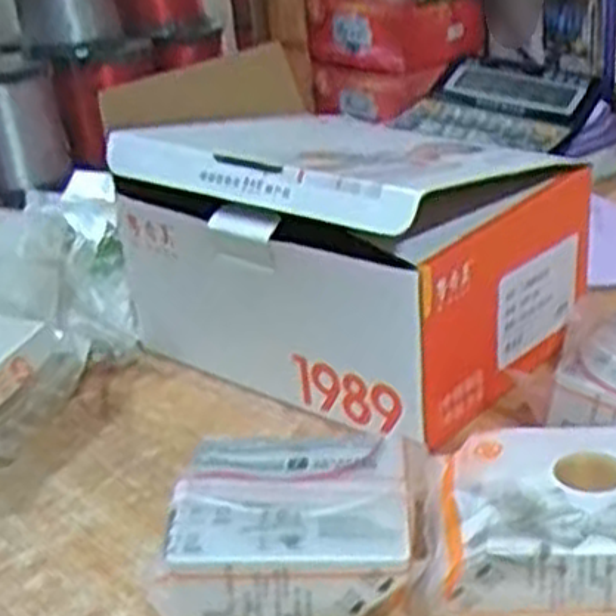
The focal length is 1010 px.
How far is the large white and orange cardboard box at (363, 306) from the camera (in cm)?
54.5
